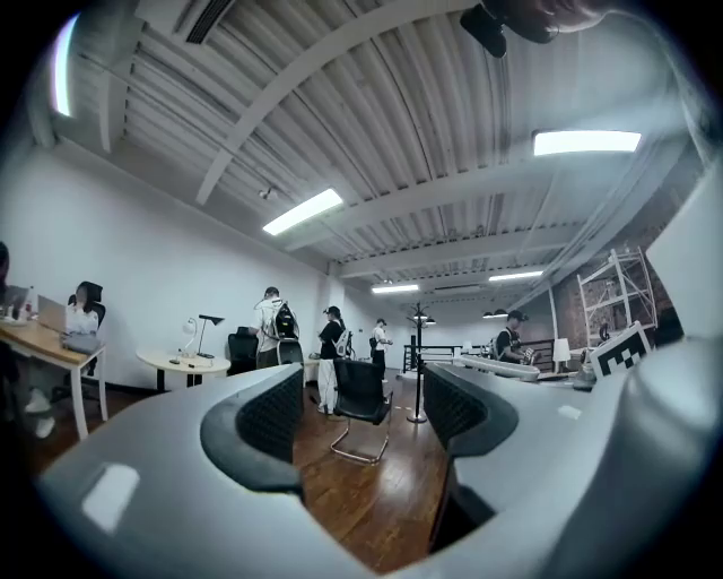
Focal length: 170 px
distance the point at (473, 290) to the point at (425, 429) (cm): 401
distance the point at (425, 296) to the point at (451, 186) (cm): 425
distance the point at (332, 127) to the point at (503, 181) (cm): 177
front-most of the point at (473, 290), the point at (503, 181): point at (503, 181)
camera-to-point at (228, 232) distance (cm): 213
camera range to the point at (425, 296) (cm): 544
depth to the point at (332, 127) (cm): 123
